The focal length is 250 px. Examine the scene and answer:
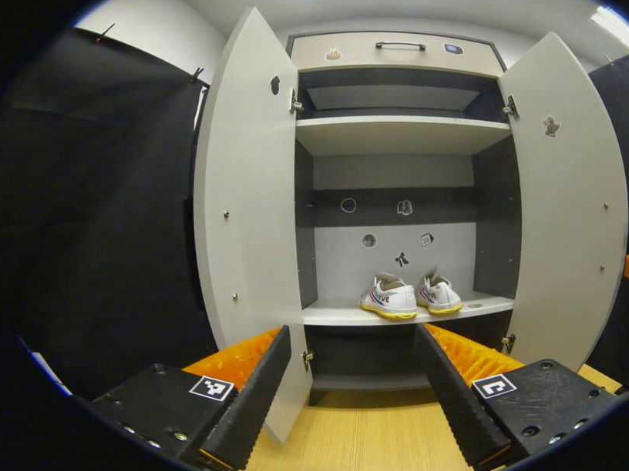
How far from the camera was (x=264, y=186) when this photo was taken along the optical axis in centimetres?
31.8

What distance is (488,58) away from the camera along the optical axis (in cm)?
31.1

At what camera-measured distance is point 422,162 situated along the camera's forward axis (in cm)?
62.8

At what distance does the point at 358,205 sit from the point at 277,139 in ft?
1.223

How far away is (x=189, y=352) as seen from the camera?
2.686 feet

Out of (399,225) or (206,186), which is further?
(399,225)

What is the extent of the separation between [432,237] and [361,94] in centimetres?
48.8

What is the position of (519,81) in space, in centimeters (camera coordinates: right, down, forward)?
(36.7, -33.2, 24.8)

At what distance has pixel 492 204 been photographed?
0.477 m

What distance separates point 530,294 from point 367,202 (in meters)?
0.489

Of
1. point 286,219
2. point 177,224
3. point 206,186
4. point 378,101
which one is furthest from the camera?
point 177,224

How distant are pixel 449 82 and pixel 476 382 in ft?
2.045

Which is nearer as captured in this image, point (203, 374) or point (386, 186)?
point (203, 374)

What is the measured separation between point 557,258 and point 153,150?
1.110 meters

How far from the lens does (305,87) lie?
0.481 m

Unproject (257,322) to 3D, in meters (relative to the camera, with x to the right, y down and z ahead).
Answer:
(-0.074, 0.123, 0.285)

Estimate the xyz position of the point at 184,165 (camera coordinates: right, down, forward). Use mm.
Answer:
(-515, -290, 826)

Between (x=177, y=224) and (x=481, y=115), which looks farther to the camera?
(x=177, y=224)

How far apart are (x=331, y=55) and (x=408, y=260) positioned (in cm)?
62.6

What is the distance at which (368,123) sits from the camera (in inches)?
16.23

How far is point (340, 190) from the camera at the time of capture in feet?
2.214

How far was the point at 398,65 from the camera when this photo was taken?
1.197 feet

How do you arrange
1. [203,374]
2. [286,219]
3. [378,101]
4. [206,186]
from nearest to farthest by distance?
[203,374] → [206,186] → [286,219] → [378,101]
